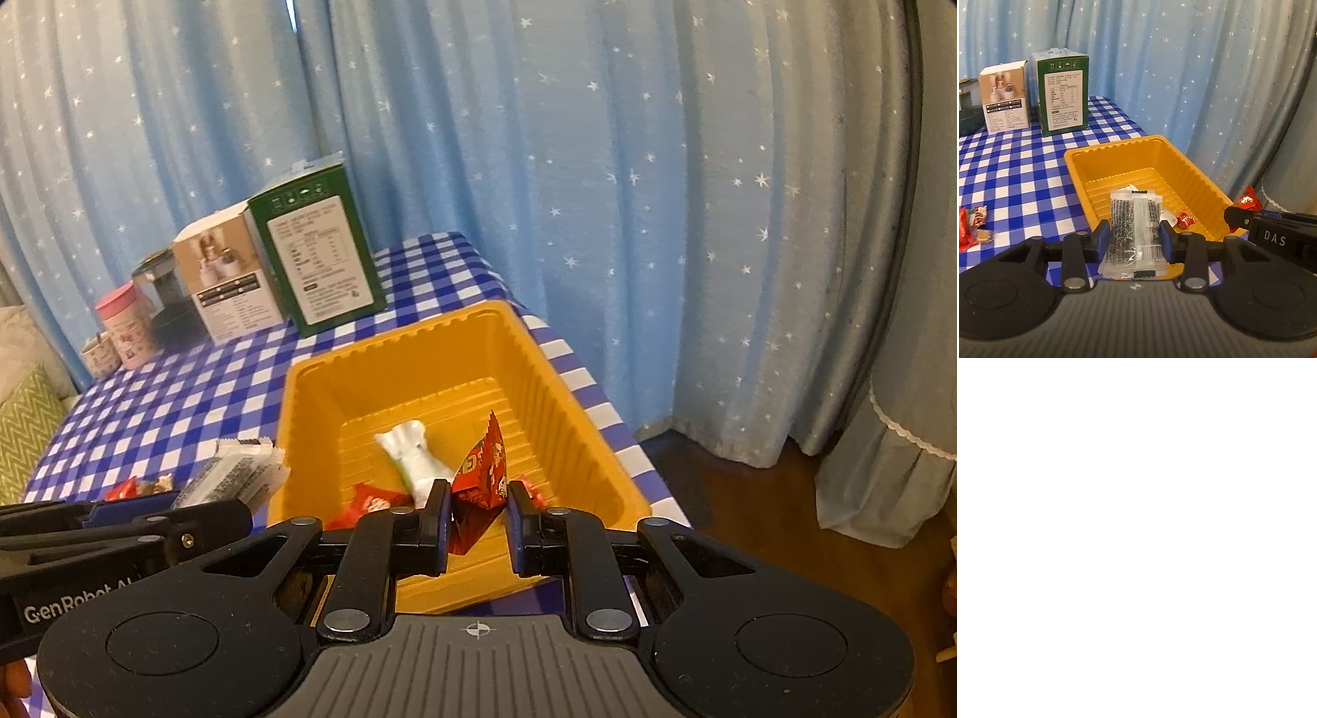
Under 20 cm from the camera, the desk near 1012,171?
No.
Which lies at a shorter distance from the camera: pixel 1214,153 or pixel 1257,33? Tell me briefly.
pixel 1257,33
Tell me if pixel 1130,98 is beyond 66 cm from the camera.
Yes.
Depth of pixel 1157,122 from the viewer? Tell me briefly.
95.3 cm or so.
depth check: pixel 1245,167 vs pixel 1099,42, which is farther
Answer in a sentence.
Pixel 1245,167 sits farther back.
